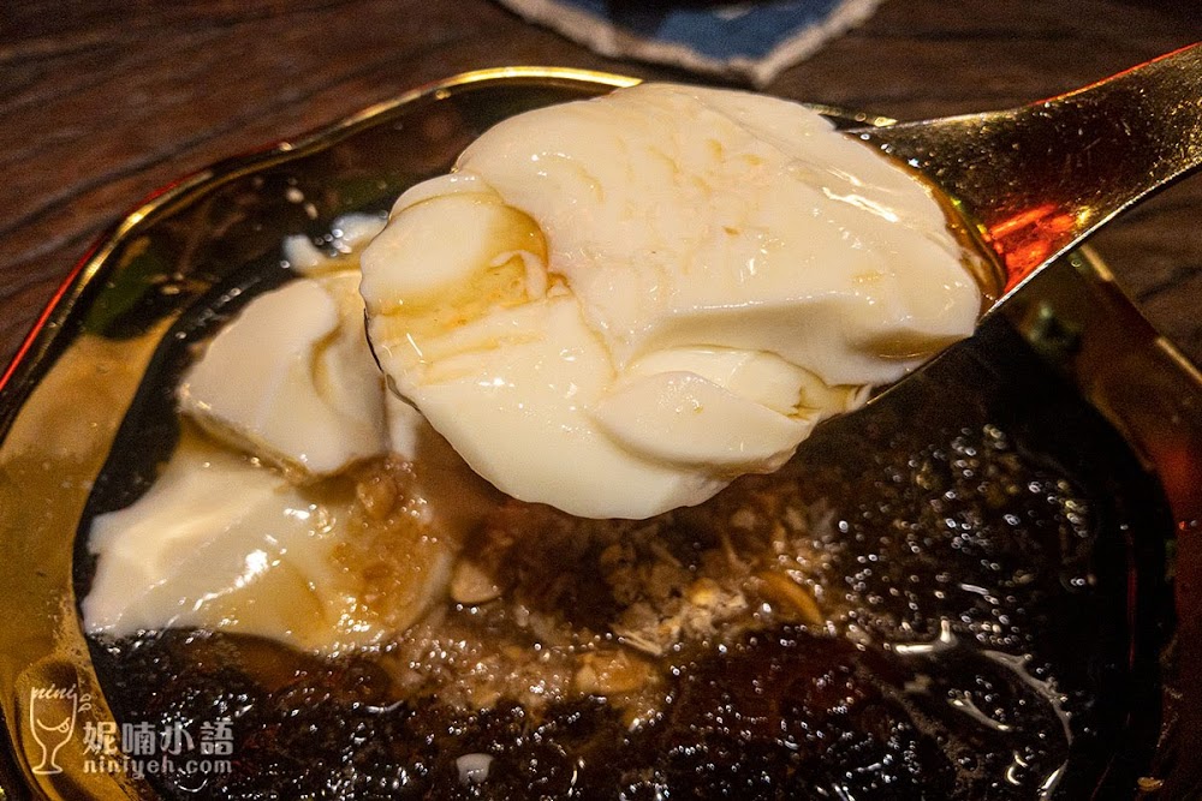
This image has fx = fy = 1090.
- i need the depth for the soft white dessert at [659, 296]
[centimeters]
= 10.8
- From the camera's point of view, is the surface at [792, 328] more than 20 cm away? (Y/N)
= N
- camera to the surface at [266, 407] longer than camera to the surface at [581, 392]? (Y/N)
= Y
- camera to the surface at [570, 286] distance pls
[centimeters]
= 11.1
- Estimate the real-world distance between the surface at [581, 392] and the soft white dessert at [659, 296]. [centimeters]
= 1.2
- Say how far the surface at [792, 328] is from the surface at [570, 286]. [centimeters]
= 2.3
